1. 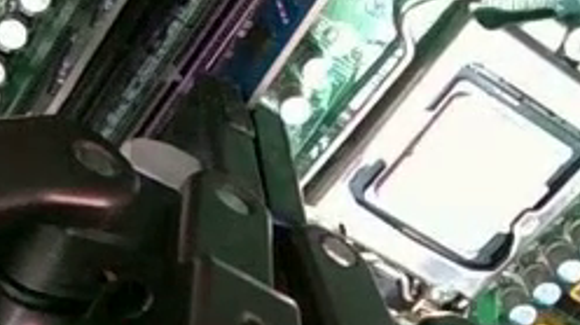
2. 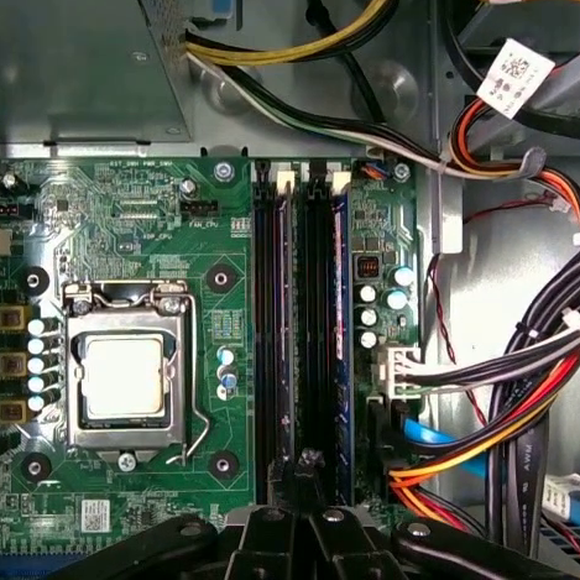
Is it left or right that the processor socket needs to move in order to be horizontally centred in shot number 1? Left
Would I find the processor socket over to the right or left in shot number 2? Left
